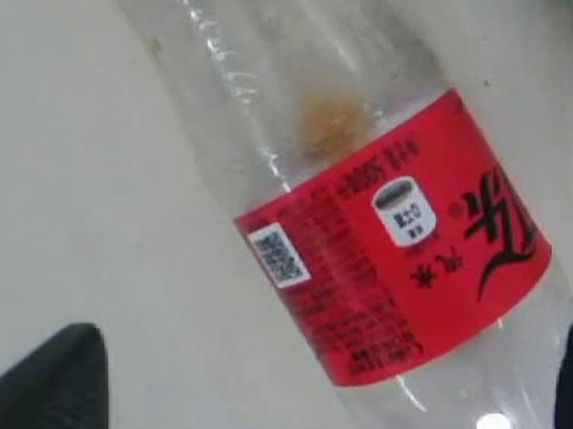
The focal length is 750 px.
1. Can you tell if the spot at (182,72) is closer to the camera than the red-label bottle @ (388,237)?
No.
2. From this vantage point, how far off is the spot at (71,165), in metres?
About 0.224 metres.
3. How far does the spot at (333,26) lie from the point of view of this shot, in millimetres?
About 209 millimetres.
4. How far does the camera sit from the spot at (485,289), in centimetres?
About 15.7 centimetres.
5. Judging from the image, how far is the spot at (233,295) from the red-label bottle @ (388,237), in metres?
About 0.081 metres.
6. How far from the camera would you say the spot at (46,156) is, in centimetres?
About 22.4 centimetres.
